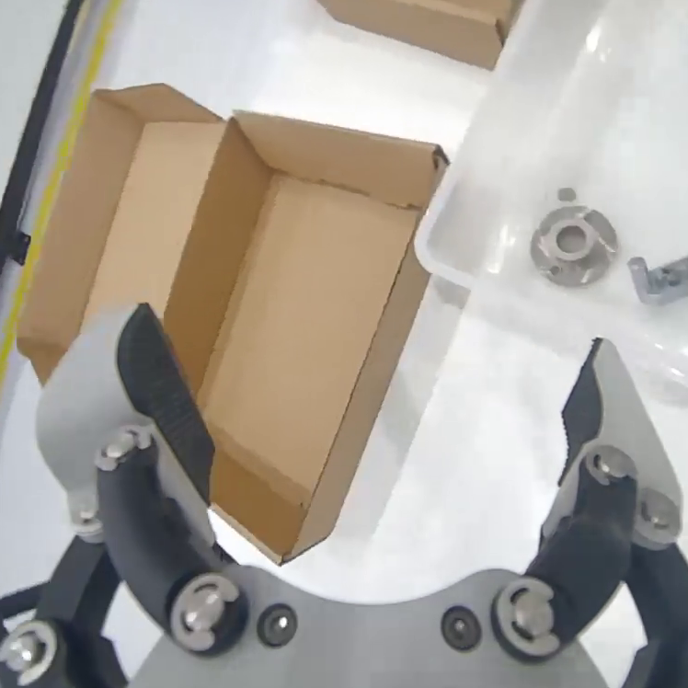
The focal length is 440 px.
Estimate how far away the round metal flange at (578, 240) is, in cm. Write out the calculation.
Actual size: about 5.3 cm
Endpoints: (544, 275), (603, 216)
Size in the image = sqrt((603 - 544)^2 + (275 - 216)^2) = 83 px
Distance = focal length * actual size / size in the image = 440 * 5.3 / 83 = 28.1 cm
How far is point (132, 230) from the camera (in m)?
0.490
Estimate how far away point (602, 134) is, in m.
0.296
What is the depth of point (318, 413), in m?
0.383
